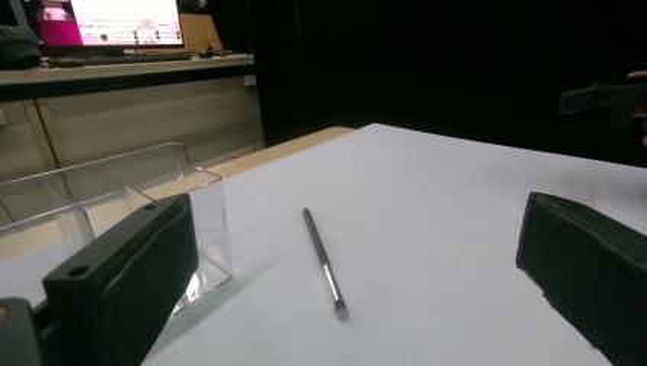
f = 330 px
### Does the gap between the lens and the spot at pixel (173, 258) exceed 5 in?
no

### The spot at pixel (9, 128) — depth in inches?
Estimated at 42.8 in.

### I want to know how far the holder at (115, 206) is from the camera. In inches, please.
About 6.9 in from the camera.

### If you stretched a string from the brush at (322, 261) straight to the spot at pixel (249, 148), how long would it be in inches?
I get 72.9 in.

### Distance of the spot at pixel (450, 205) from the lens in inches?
The depth is 14.8 in.

